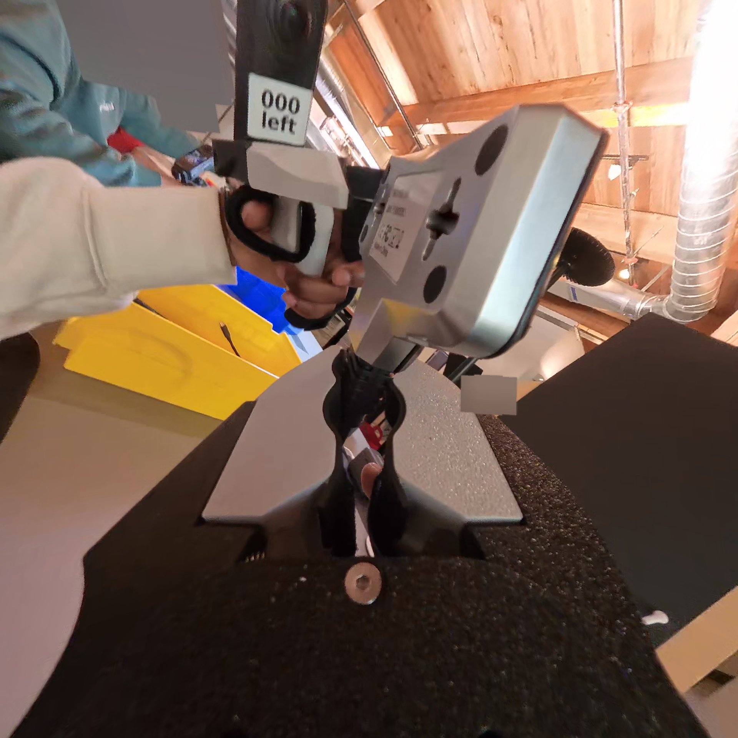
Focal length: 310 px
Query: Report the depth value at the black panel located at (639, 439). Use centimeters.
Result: ~41.5 cm.
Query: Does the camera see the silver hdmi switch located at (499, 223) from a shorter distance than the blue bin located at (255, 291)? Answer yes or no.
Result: Yes.
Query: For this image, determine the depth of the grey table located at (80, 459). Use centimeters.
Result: ~25.3 cm.
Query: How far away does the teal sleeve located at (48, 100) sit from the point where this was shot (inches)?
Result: ~22.6 in.
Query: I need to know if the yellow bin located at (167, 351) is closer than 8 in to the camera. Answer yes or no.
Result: No.
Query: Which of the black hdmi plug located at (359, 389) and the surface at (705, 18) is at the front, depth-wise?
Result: The black hdmi plug located at (359, 389).
